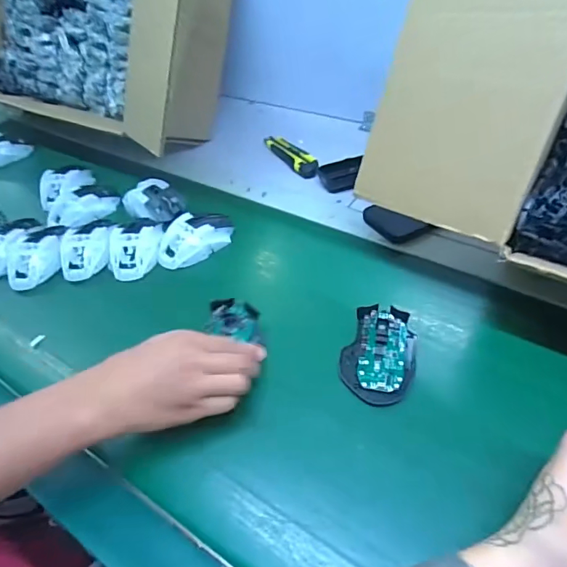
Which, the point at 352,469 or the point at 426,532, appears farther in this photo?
the point at 352,469

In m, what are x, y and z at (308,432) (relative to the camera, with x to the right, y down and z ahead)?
(0.024, 0.142, 0.415)

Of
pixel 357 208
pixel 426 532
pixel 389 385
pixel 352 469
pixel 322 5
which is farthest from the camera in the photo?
pixel 322 5

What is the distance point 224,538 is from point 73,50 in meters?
0.852

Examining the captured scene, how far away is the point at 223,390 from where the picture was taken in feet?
1.288

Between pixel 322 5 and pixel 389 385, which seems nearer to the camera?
pixel 389 385

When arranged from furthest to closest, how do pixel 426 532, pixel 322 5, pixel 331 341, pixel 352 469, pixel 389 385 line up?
pixel 322 5 > pixel 331 341 > pixel 389 385 > pixel 352 469 > pixel 426 532

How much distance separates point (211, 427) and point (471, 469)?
0.239m

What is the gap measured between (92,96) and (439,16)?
2.114ft

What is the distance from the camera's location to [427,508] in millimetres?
358

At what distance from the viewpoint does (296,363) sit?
0.475m

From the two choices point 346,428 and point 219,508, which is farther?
point 346,428

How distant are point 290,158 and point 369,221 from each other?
0.207 meters

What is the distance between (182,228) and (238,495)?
1.128 feet

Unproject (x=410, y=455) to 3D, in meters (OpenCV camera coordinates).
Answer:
(0.112, 0.153, 0.389)

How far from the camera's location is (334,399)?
43.2 centimetres

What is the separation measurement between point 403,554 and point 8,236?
602mm

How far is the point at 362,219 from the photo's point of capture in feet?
2.019

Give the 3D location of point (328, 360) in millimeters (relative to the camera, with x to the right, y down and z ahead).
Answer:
(48, 82, 467)

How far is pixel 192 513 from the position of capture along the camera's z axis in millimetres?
371

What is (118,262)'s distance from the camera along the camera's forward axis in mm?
574

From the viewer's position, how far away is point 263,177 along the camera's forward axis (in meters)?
0.714

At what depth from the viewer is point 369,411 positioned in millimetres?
420
